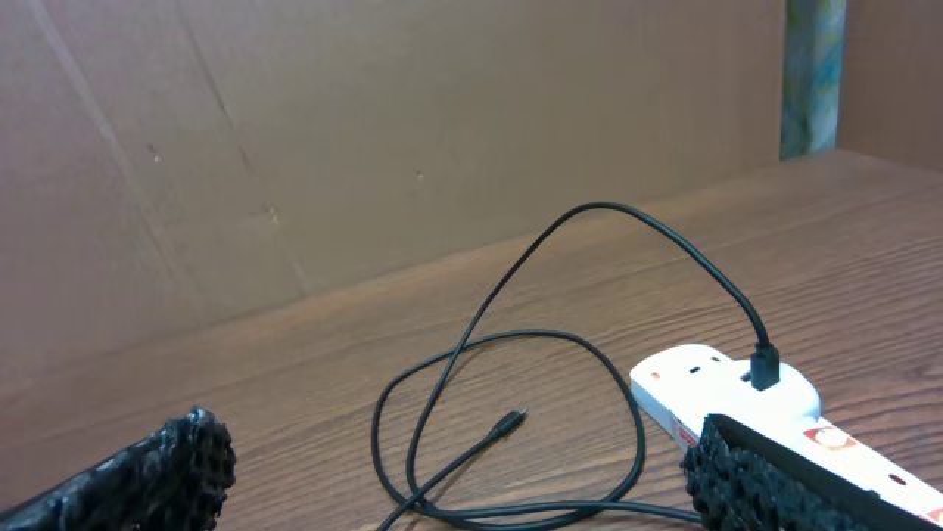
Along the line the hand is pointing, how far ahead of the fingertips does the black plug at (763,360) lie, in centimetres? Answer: about 14.2 centimetres
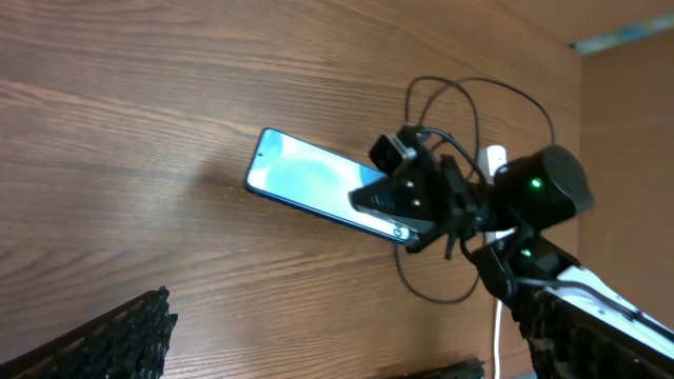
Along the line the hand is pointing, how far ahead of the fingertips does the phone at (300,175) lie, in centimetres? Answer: about 20.5 centimetres
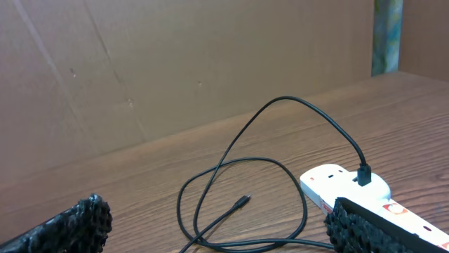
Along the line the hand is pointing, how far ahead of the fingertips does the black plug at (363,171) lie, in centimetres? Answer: about 14.2 centimetres
